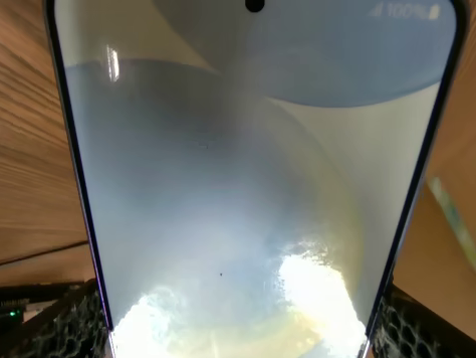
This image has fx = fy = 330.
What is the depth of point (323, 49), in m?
0.06
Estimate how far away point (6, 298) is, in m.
0.44
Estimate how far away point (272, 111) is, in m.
0.07
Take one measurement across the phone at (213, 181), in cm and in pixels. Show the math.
Physical size ~ 7.6 cm
Edges: (77, 181), (419, 181)
Size in the image = 419 - 77 = 342 px
